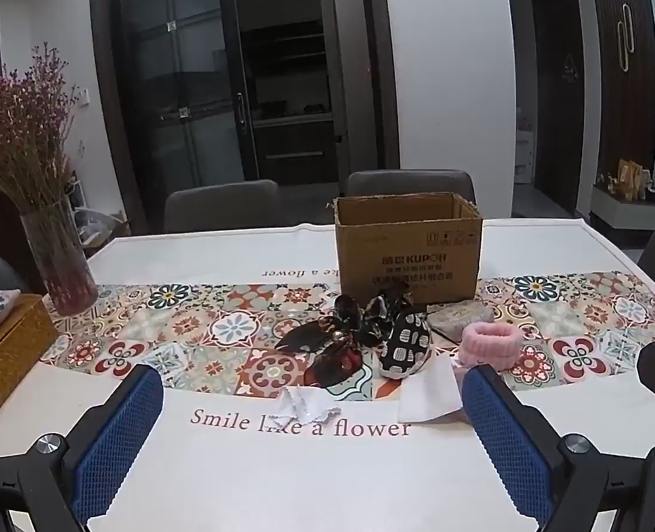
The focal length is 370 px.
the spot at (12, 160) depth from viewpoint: 0.47 m
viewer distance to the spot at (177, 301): 0.68 m
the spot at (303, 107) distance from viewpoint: 3.63 m
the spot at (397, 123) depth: 1.57 m
